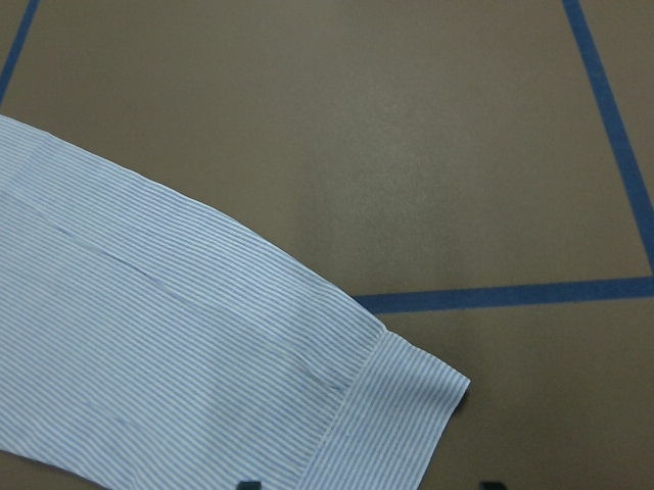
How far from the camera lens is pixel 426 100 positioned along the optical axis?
0.283 meters

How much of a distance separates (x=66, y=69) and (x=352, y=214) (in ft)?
0.797

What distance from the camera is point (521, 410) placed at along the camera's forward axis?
0.674 ft

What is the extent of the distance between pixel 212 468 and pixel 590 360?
0.577 ft

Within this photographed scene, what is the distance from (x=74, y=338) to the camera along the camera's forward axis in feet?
0.818

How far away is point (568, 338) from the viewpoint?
0.215 meters

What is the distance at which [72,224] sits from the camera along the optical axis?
0.281 meters

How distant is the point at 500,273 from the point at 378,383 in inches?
3.18

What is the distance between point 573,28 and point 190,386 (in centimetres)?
30.4

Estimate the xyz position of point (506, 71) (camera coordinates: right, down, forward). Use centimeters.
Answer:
(10.7, -10.3, 28.4)

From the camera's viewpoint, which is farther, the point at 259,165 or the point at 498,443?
the point at 259,165

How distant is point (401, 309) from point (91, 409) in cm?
16.0

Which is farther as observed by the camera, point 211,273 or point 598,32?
point 598,32

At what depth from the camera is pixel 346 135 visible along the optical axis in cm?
28.0

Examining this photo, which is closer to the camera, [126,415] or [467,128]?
[126,415]

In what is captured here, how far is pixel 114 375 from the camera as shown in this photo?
0.238 m

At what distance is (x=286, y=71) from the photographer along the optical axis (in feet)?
1.012

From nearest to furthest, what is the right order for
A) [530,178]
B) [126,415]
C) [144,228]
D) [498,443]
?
[498,443], [126,415], [530,178], [144,228]

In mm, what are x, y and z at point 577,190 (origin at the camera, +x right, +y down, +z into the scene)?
(130, -28, 245)

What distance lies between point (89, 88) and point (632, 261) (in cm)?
34.8

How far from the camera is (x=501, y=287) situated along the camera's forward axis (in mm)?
229

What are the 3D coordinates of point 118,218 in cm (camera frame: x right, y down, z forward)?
(-12.4, -1.4, 27.8)

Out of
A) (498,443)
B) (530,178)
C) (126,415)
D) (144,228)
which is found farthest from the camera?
(144,228)
